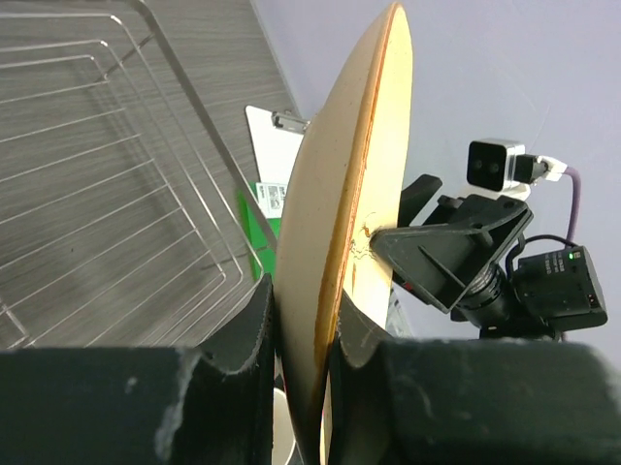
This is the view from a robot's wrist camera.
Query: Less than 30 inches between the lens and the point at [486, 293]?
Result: Yes
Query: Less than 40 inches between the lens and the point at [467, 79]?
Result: Yes
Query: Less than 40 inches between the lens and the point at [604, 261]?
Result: Yes
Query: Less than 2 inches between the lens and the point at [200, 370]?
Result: Yes
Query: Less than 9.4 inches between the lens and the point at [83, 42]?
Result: No
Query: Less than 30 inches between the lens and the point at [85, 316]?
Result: Yes
